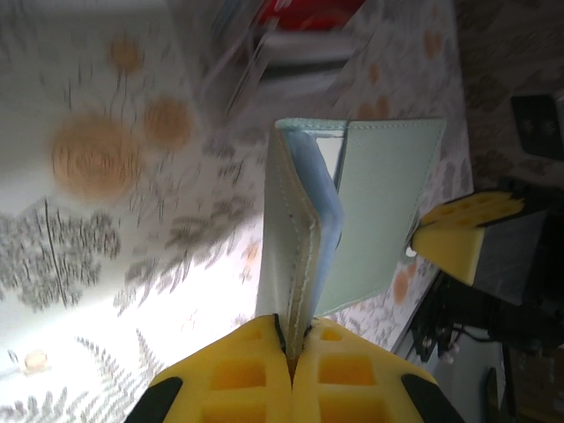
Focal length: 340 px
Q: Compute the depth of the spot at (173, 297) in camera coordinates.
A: 192 millimetres
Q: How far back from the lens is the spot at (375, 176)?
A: 145 millimetres
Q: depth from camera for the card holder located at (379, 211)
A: 159 millimetres
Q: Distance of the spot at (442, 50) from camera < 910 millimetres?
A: yes
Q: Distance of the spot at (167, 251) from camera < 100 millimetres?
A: no
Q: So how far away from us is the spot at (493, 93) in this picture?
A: 614 millimetres
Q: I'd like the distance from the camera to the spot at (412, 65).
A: 430 millimetres
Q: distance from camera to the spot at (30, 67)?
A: 141 millimetres
